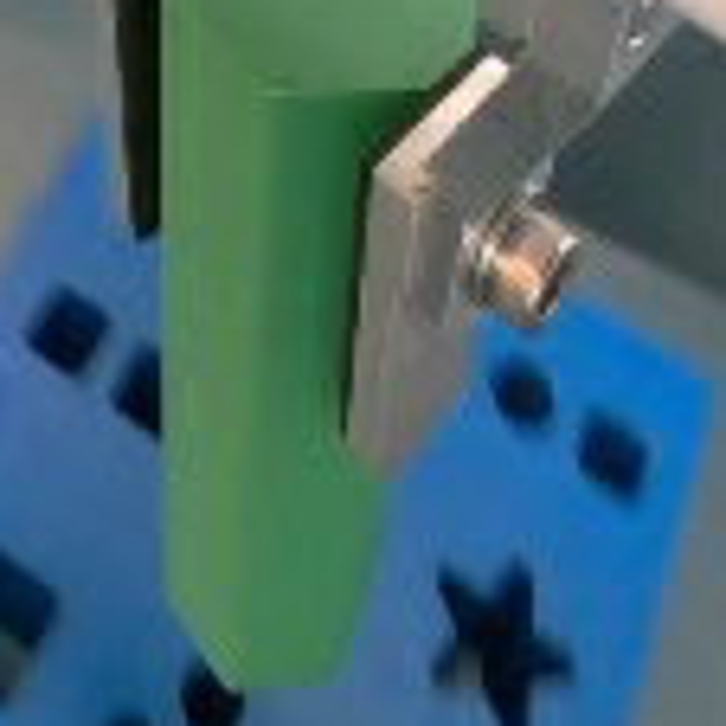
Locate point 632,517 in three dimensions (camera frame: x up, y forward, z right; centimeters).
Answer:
(-3.8, 33.8, 8.7)

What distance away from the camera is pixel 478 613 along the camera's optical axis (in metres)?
0.326

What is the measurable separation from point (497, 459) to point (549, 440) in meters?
0.020

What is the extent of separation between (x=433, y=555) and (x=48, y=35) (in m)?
0.259

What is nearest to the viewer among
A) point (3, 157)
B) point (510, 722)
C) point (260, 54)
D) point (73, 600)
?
point (260, 54)

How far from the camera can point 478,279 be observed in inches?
4.54

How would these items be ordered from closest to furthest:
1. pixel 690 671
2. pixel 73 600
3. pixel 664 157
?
pixel 73 600 < pixel 690 671 < pixel 664 157

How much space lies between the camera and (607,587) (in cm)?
32.3

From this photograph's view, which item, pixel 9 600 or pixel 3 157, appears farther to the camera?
pixel 3 157

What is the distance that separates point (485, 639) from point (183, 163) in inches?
9.59

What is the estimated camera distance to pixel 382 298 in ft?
0.394

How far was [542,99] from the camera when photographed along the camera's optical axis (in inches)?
4.35

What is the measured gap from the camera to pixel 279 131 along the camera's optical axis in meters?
0.115

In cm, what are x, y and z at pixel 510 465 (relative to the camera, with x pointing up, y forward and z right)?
(-2.6, 33.6, 4.7)

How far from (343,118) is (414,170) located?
1.2cm

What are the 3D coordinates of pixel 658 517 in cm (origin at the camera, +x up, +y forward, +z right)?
(-3.9, 34.0, 9.6)

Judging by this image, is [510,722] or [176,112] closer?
[176,112]

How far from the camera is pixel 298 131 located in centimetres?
11.6

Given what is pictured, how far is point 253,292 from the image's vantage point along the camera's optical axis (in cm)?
12.8

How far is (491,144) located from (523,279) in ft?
0.037

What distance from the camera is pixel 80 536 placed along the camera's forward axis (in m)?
0.289

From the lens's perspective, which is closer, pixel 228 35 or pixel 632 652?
pixel 228 35
